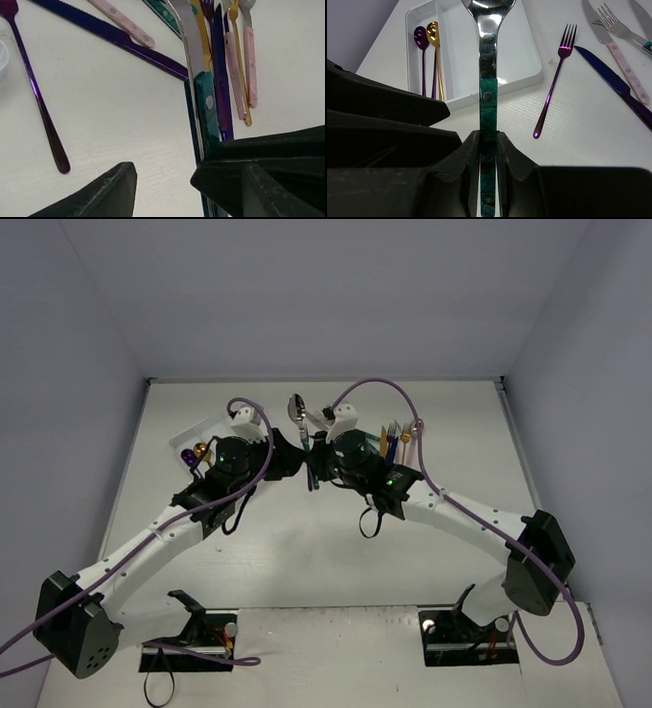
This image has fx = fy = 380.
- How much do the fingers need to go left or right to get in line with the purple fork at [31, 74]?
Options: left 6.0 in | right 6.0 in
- left 6.0 in
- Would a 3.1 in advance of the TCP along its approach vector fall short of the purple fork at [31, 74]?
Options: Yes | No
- Yes
